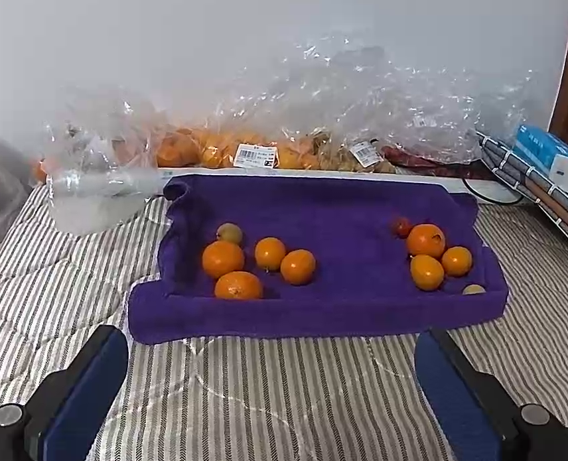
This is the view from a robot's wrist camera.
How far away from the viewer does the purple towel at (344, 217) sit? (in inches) 19.5
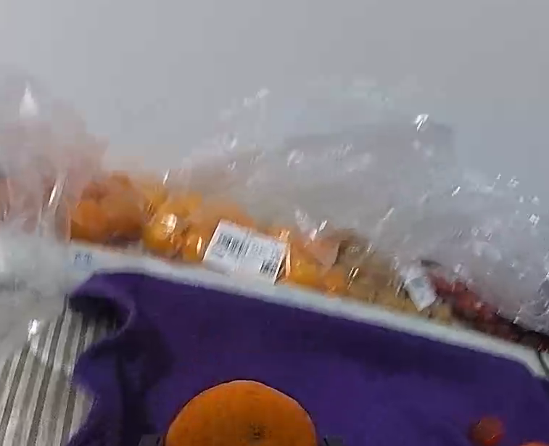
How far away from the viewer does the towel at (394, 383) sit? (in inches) 11.4
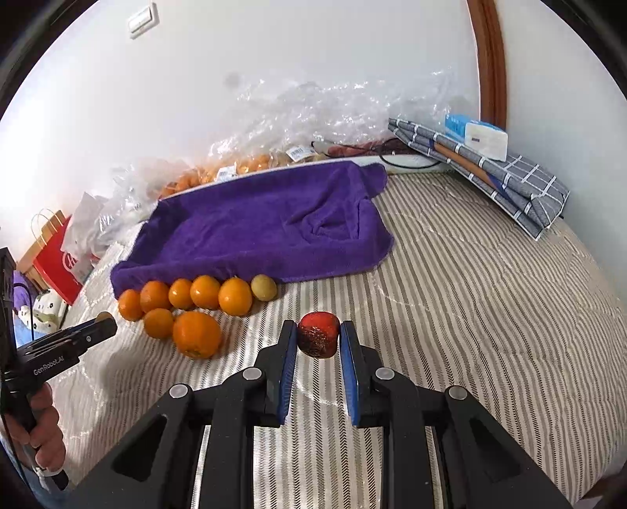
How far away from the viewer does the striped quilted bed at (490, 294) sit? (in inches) 7.2
